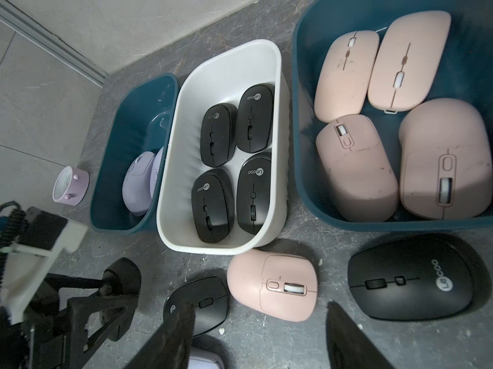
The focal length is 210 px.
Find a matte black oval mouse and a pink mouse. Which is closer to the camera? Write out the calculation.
Matte black oval mouse: at (254, 175), depth: about 25.2 cm
Pink mouse: at (271, 280), depth: about 21.0 cm
Comparison: 21.0 < 25.2
Closer to the camera: pink mouse
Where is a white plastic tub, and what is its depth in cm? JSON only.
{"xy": [248, 66], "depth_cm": 29.0}
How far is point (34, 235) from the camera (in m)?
0.193
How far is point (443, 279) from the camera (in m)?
0.156
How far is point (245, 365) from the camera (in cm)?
23.6
